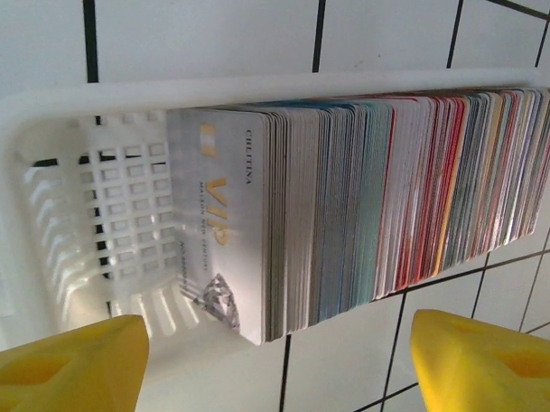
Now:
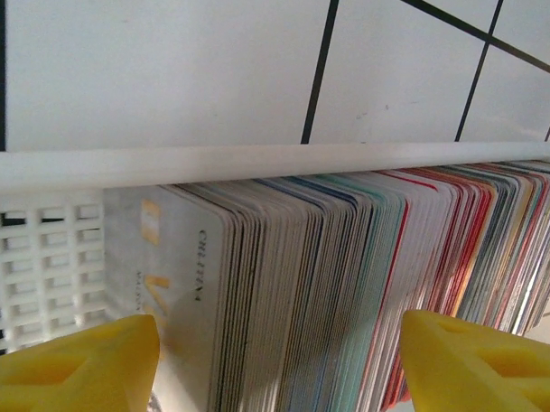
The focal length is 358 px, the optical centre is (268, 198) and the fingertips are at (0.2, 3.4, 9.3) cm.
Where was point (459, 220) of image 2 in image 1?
[439, 125]
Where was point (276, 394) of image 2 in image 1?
[310, 255]
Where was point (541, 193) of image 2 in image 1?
[511, 106]
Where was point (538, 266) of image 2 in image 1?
[522, 172]
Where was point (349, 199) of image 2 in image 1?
[348, 107]
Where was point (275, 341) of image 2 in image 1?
[305, 210]
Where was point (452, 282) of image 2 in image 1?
[441, 179]
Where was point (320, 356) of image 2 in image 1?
[341, 227]
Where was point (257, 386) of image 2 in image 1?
[296, 245]
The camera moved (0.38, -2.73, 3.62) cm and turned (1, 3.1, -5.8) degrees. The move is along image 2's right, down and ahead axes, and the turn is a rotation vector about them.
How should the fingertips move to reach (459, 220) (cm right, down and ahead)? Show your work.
In image 1: (439, 125)
Lens distortion: small
Corrected for the turn = (439, 125) rotated by (-1, -3.1, 5.8) degrees = (421, 149)
Parallax in y = 149 - 220 = -71 px
Pixels from centre = 149 - 198 = -49 px
Depth = (focal length * move down - pixels from centre * move ahead) / parallax = (358 * (-2.73) - (-49) * 3.62) / (-71) = (-977.34 - (-177.38)) / (-71) = -799.96 / (-71) = 11.3 cm
Right of the camera = (x - centre x) * depth / focal length = (459 - 268) * 11.3 / 358 = 6.0 cm
Down from the camera = (y - centre y) * depth / focal length = (220 - 198) * 11.3 / 358 = 0.7 cm
From the fingertips = (right, down, depth) - fingertips = (6.0, 0.7, 11.3) - (0.2, 3.4, 9.3) = (5.8, -2.7, 2.0) cm
Between the fingers? no
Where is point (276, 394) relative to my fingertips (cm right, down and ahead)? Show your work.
In image 1: (310, 255)
Lens distortion: small
Corrected for the turn = (310, 255) rotated by (-1, -3.1, 5.8) degrees = (284, 264)
Parallax in y = 264 - 394 = -130 px
Pixels from centre = 264 - 198 = 66 px
Depth = (focal length * move down - pixels from centre * move ahead) / parallax = (358 * (-2.73) - 66 * 3.62) / (-130) = (-977.34 - 238.92) / (-130) = -1216.26 / (-130) = 9.4 cm
Right of the camera = (x - centre x) * depth / focal length = (276 - 268) * 9.4 / 358 = 0.2 cm
Down from the camera = (y - centre y) * depth / focal length = (394 - 198) * 9.4 / 358 = 5.1 cm
From the fingertips = (right, down, depth) - fingertips = (0.2, 5.1, 9.4) - (0.2, 3.4, 9.3) = (0.0, 1.7, 0.1) cm
Between the fingers? maybe
